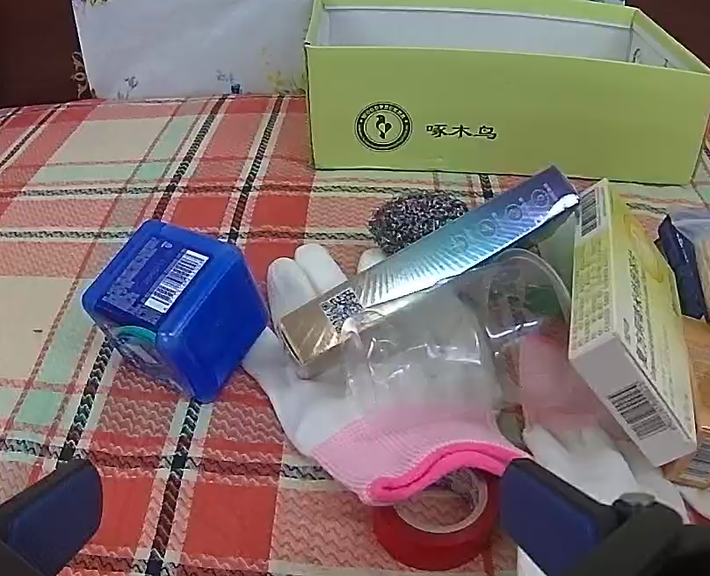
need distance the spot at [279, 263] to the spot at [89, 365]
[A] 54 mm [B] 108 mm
[B] 108 mm
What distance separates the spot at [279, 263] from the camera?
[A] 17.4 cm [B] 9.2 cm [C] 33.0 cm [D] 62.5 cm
[C] 33.0 cm
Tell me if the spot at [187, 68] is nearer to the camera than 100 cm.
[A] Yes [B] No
[A] Yes
